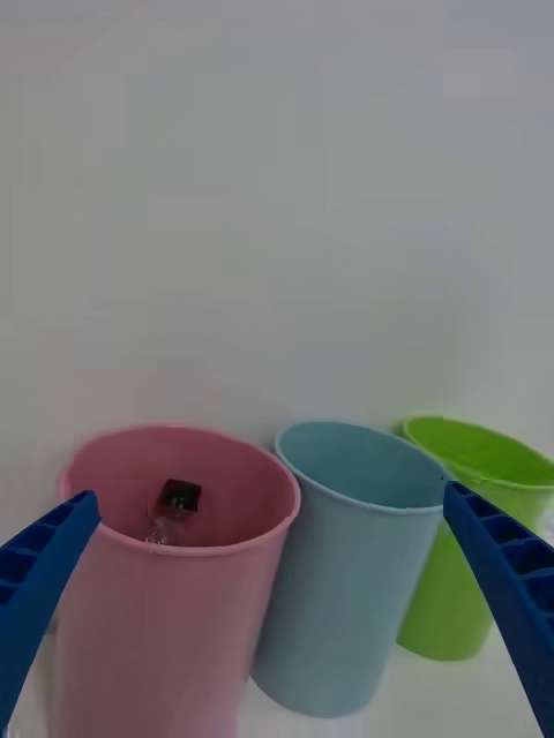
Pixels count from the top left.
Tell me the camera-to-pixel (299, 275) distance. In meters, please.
Pixel (299, 275) sits about 0.419 m away.
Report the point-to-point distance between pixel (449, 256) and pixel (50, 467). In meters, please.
I get 0.441 m.
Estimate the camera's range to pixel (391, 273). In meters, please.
About 0.462 m from the camera.
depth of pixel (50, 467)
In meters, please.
0.379 m.
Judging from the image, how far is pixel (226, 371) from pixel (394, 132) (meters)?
About 0.270 m, straight-line.
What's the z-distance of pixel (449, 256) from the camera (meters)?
I'd say 0.484 m.
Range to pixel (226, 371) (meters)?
It's 0.420 m away.
